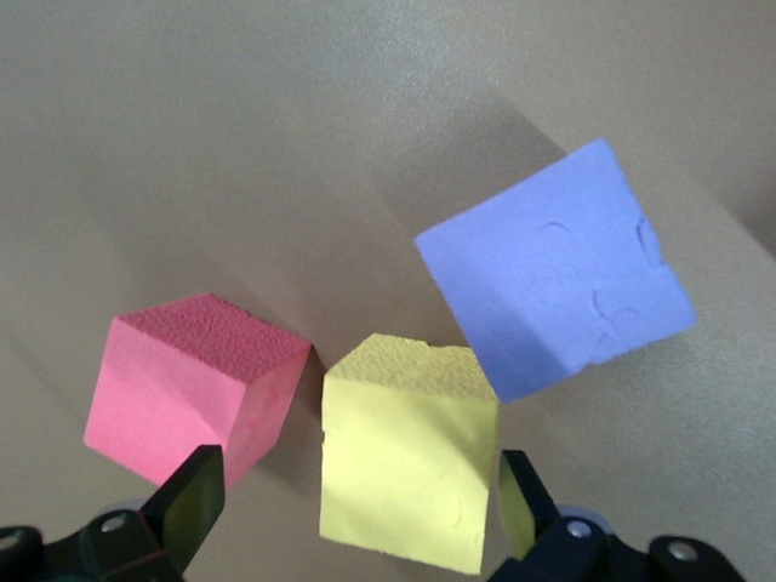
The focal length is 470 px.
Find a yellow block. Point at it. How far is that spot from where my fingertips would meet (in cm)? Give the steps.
Where the fingertips would meet: at (362, 474), depth ~ 16.4 cm
Yellow block: at (410, 406), depth ~ 15.4 cm
Ahead = object depth - fingertip depth = 15.4 - 16.4 = -1.0 cm
Right of the fingertips ~ 1.6 cm
Down from the fingertips ~ -2.6 cm
Straight-line distance = sqrt(ahead**2 + right**2 + down**2) = sqrt((-1.0)**2 + 1.6**2 + (-2.6)**2) = 3.2 cm
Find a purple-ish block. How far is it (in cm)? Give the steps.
Pixel: (551, 273)
Edge pixels: (462, 328), (651, 229)
Size in the image = sqrt((651 - 462)**2 + (328 - 229)**2) = 213 px
Actual size ~ 6.0 cm
Depth = focal length * actual size / size in the image = 470 * 6.0 / 213 = 13.2 cm
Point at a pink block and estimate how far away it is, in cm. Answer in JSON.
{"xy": [198, 372], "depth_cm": 17.2}
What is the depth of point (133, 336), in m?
0.175
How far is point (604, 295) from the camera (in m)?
0.134
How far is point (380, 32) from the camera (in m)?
0.192
